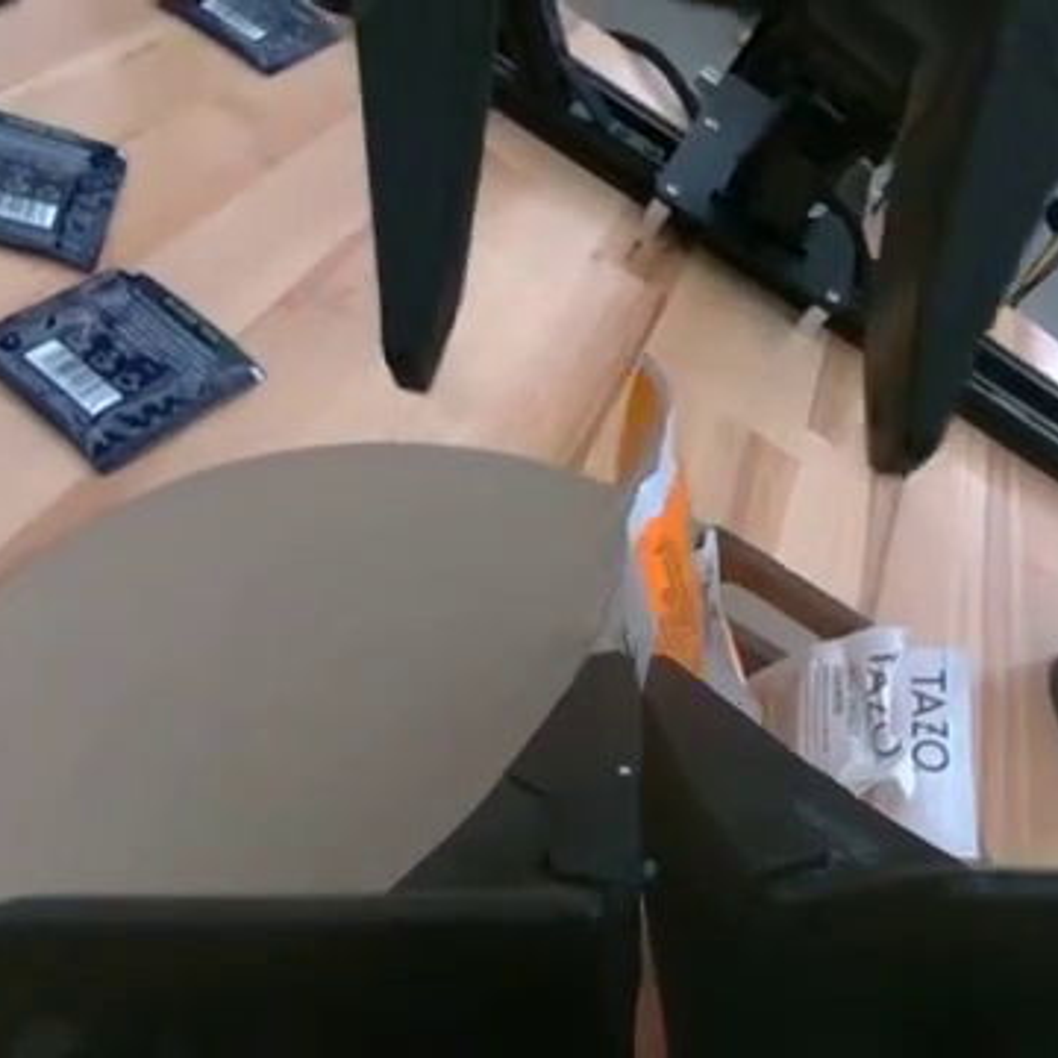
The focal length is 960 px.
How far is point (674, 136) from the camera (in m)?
0.57
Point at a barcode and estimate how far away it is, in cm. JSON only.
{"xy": [51, 357], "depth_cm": 31.0}
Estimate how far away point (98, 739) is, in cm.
25.1
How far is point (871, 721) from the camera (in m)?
0.27
